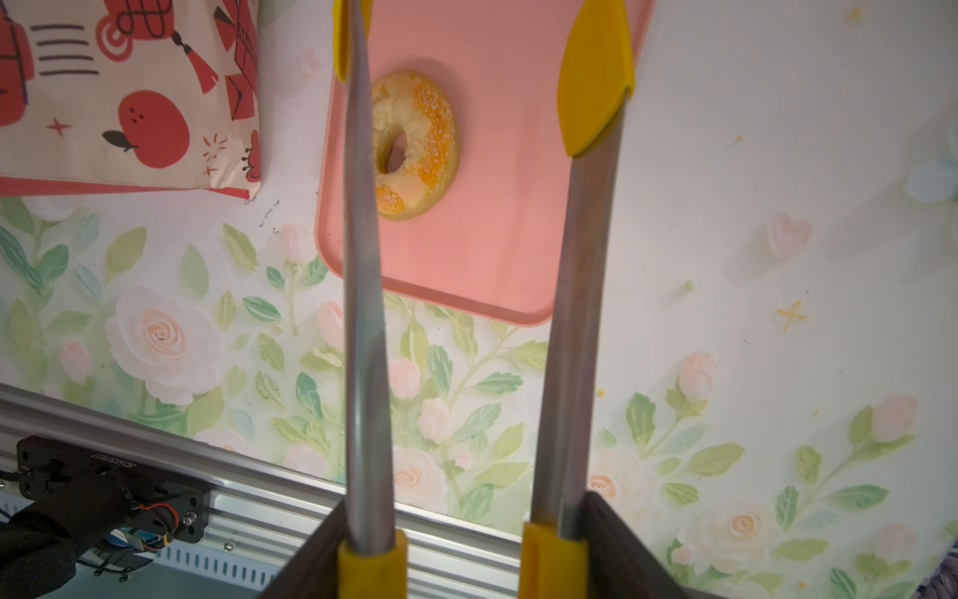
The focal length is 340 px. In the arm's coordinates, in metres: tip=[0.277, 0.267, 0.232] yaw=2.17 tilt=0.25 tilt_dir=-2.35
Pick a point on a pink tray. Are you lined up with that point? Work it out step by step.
Pink tray: pixel (470, 256)
Where the gripper would land: (484, 318)
Error right in the image ≈ -0.012 m
Error up in the image ≈ 0.051 m
Image right, in the arm's axes = (cos(yaw), sin(yaw)) = (cos(2.17), sin(2.17)) = (-0.564, 0.826)
Image up, in the arm's axes = (-sin(yaw), cos(yaw)) = (-0.826, -0.564)
Move = error right × image right + error up × image up = -0.012 × (-0.564, 0.826) + 0.051 × (-0.826, -0.564) = (-0.035, -0.039) m
Target = tip + move = (0.277, 0.267) + (-0.035, -0.039) = (0.242, 0.228) m
Length of the move = √((-0.035)² + (-0.039)²) = 0.052 m
Lined up (within 0.02 m)? 0.052 ≥ 0.02, so no
